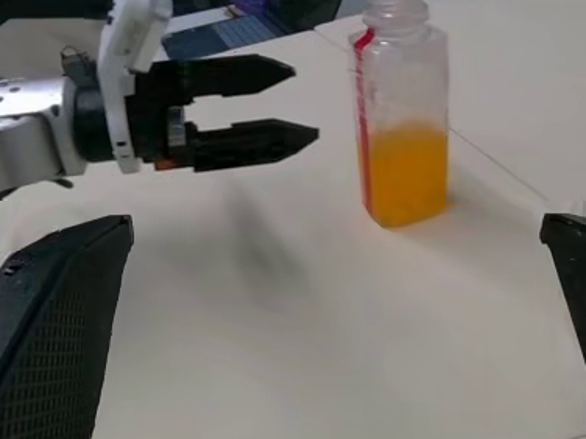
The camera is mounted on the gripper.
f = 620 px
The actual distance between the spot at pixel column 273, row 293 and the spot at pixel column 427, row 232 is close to 11.2 centimeters.
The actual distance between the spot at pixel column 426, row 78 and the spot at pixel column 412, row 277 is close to 12.2 centimeters.
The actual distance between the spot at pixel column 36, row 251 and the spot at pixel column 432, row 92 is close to 32.9 centimeters.
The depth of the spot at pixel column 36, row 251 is 8.0 centimeters.
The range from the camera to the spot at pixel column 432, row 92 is 37.5 centimeters.
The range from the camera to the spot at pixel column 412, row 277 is 38.0 centimeters.
